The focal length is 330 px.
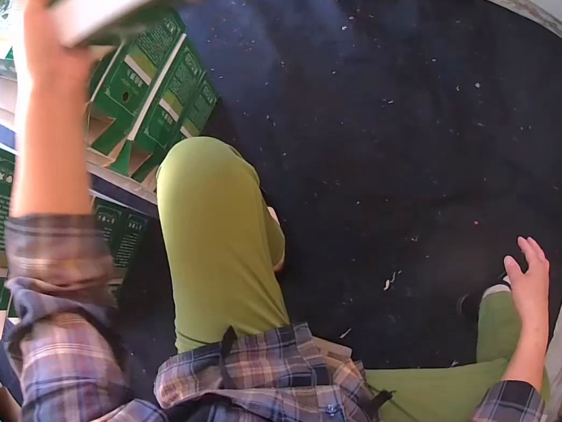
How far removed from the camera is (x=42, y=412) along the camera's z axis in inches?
5.53

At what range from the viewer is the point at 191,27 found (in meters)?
0.950

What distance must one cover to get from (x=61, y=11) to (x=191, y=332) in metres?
0.411

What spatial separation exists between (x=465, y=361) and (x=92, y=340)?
843 mm

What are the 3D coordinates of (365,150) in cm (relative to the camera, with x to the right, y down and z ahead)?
(21.6, -14.9, 80.6)

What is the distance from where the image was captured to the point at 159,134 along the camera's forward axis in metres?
0.643

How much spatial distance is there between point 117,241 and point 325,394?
0.585m

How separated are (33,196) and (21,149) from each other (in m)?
0.041

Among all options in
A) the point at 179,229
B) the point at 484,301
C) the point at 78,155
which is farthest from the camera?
the point at 484,301

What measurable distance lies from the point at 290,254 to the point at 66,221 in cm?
60.6

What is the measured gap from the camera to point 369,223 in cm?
78.1

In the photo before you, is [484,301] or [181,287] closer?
[181,287]

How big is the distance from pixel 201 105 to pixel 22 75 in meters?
0.642

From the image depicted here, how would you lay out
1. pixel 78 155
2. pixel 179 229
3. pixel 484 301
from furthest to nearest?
pixel 484 301 → pixel 179 229 → pixel 78 155

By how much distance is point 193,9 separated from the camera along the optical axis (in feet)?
3.137

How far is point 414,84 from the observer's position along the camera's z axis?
82.0 centimetres

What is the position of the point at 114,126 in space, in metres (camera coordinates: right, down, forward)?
(-0.302, -0.155, 0.537)

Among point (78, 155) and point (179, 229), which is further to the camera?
point (179, 229)

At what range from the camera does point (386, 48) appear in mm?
836

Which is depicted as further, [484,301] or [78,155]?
[484,301]

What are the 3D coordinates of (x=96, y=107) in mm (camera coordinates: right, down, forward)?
(-303, -173, 469)

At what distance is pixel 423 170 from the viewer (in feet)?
2.573

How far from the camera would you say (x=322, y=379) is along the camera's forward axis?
36.5cm
